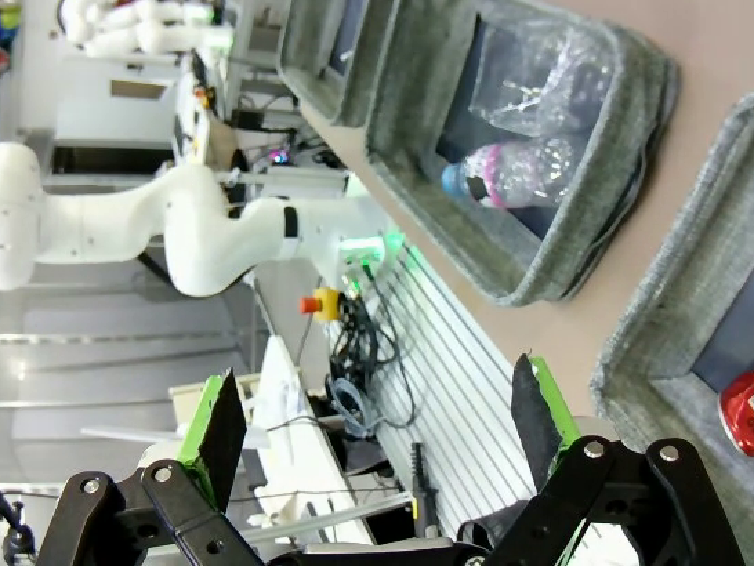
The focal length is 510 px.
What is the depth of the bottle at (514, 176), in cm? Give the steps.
Real span ≈ 5.5 cm
Edge pixels: (513, 141), (515, 207)
Span in the image = √((515 − 513)² + (207 − 141)²) = 66 px
Depth = focal length × real span / span in the image = 510 × 5.5 / 66 = 42.5 cm
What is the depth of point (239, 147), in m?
2.634
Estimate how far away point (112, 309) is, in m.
3.668
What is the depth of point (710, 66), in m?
0.278
